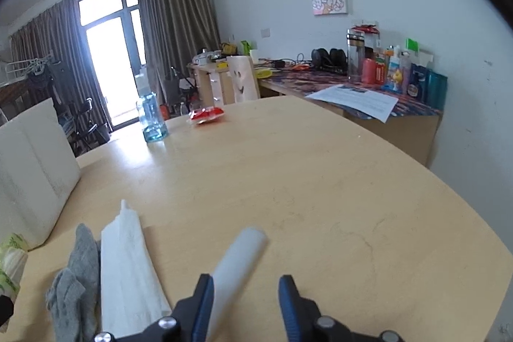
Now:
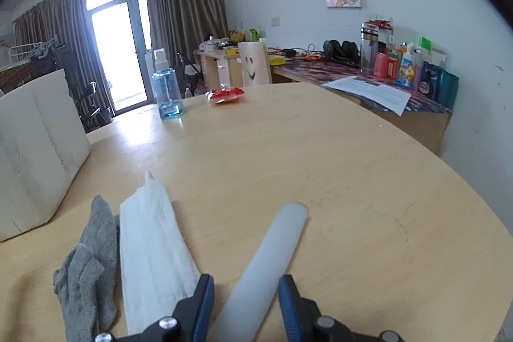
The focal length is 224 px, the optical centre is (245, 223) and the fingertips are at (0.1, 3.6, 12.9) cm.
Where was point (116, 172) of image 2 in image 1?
[102, 198]
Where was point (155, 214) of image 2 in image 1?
[126, 243]
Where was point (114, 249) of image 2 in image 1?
[96, 271]
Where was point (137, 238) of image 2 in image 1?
[112, 263]
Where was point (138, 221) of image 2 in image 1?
[115, 247]
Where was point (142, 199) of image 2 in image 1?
[118, 227]
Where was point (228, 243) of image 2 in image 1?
[191, 267]
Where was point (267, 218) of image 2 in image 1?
[228, 244]
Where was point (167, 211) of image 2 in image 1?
[137, 240]
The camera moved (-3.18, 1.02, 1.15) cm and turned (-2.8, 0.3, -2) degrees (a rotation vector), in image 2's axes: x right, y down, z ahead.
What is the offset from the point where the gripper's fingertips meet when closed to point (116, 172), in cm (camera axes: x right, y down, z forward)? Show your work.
Match in image 1: (102, 198)
Lens distortion: too large to triangulate
Depth by eye ≈ 23.9 cm
Right of the camera ≈ -16.1 cm
Down from the camera ≈ -6.3 cm
From the fingertips = (right, down, depth) − fingertips = (-16.1, -6.3, 23.9) − (0.1, 3.6, 12.9) = (-16.2, -9.9, 11.0) cm
Is that point where the fingertips would close? no
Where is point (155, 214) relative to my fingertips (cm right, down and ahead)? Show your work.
Match in image 1: (126, 243)
Lens distortion: too large to triangulate
Depth by eye ≈ 14.9 cm
Right of the camera ≈ -6.4 cm
Down from the camera ≈ -0.7 cm
From the fingertips = (right, down, depth) − fingertips = (-6.4, -0.7, 14.9) − (0.1, 3.6, 12.9) = (-6.5, -4.3, 2.0) cm
Is that point where the fingertips would close? no
